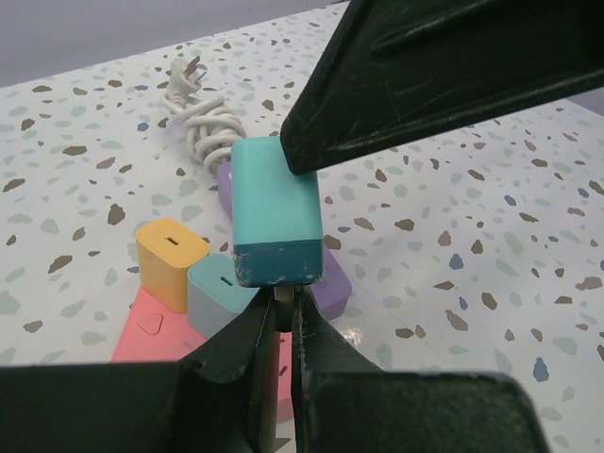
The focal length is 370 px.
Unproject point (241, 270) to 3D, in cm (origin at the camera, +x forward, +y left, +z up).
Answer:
(10.7, 2.0, -1.2)

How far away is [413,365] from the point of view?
0.857 ft

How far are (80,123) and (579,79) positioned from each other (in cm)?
44.2

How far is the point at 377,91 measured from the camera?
8.9 centimetres

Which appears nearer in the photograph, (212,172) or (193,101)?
(212,172)

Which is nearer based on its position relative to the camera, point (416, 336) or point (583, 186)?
point (416, 336)

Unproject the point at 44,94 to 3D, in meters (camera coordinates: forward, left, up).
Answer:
(0.414, 0.300, 0.153)

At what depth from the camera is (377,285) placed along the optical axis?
302 mm

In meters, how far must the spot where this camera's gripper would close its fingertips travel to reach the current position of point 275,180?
0.057

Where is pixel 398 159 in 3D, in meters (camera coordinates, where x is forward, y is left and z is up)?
(0.414, -0.102, 0.079)

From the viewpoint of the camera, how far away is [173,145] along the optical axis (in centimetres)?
38.3

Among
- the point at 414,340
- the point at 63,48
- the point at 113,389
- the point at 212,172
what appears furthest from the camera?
the point at 63,48

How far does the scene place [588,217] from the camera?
38.7cm

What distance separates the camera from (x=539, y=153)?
17.95 inches

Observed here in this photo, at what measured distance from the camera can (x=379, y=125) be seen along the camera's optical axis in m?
0.092

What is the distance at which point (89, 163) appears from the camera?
1.155 ft

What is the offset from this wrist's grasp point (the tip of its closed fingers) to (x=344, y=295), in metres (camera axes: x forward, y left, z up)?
(0.109, -0.034, -0.022)

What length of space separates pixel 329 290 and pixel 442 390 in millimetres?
228

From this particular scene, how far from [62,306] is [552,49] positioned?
0.999 ft

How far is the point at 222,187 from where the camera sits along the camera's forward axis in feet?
1.050

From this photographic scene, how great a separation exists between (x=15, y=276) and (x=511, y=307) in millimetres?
387

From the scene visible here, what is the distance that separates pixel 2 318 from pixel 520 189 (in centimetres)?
48.3

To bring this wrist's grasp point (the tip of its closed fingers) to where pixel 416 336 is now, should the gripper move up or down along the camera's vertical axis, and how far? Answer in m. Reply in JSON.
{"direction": "down", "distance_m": 0.056}

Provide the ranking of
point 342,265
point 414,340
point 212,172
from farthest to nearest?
1. point 212,172
2. point 342,265
3. point 414,340

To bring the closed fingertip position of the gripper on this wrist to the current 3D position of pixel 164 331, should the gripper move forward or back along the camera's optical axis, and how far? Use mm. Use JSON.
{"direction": "forward", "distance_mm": 67}

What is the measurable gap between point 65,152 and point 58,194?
2.37 inches
